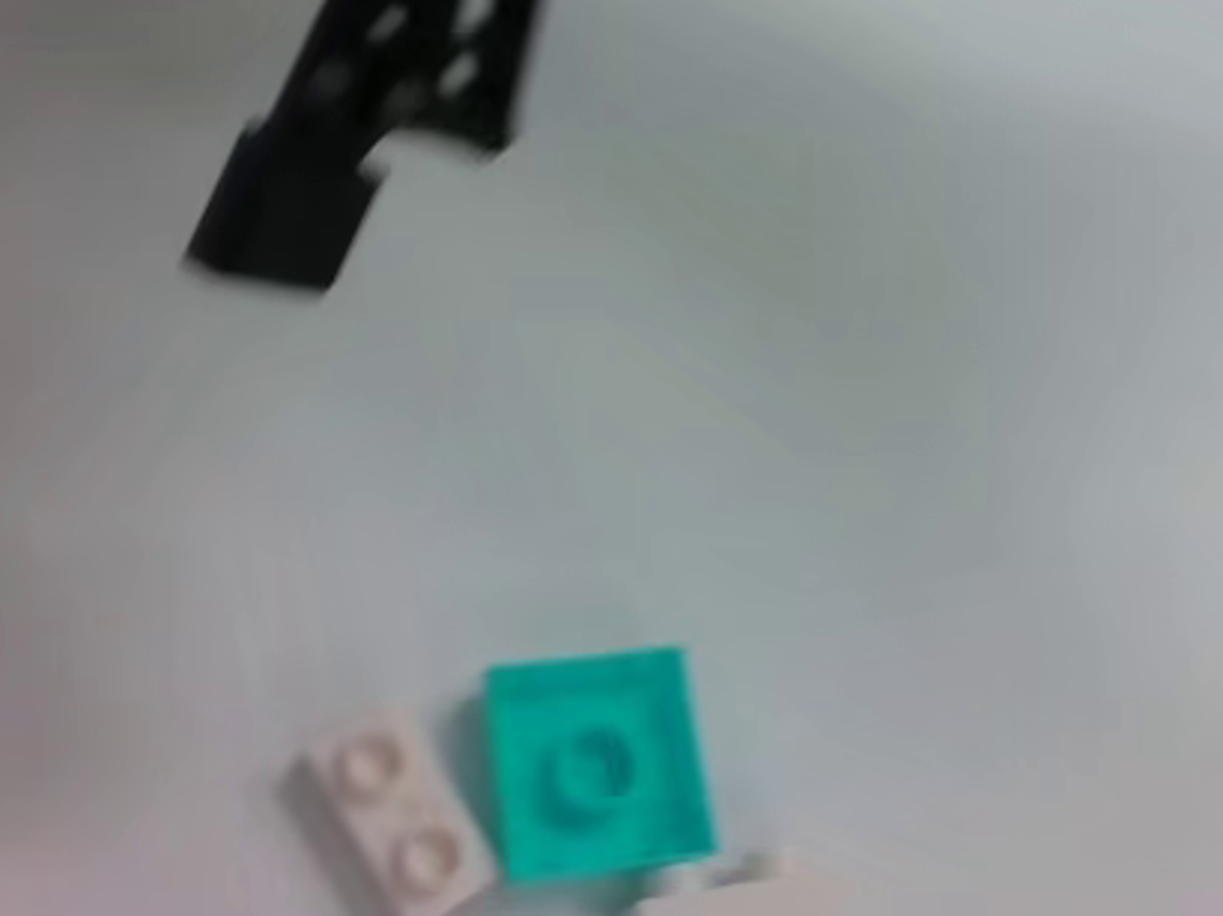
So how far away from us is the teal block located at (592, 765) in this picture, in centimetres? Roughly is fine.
28 cm from the camera.

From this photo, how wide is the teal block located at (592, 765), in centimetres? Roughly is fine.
It measures about 3 cm.

